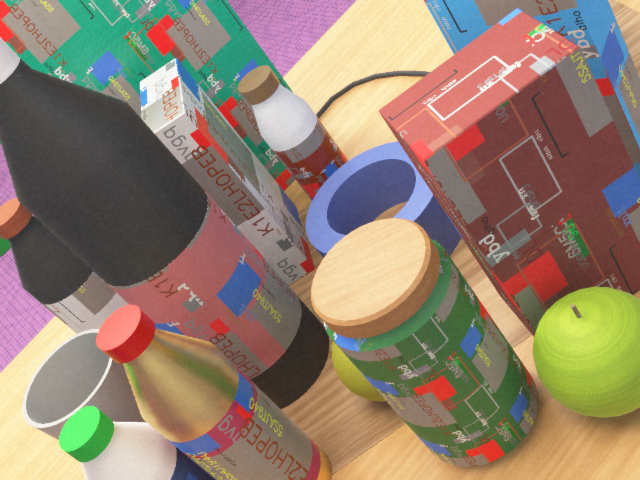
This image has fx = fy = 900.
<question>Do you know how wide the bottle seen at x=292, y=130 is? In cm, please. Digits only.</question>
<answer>4.3</answer>
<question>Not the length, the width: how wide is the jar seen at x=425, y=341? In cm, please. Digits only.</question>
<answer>7.2</answer>
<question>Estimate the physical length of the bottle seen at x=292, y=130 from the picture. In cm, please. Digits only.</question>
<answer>10.5</answer>
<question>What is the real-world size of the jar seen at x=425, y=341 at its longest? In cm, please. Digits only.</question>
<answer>15.7</answer>
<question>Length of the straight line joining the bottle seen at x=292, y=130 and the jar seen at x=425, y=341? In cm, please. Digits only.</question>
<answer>29.1</answer>
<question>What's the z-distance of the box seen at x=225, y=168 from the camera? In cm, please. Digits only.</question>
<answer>65.8</answer>
